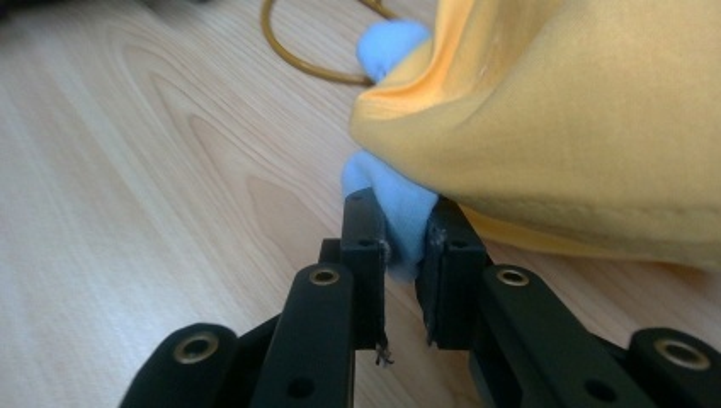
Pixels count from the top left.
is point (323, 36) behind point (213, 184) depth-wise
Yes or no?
Yes
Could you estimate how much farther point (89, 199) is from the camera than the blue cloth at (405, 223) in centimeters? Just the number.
8.2
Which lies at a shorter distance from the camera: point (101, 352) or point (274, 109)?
point (101, 352)
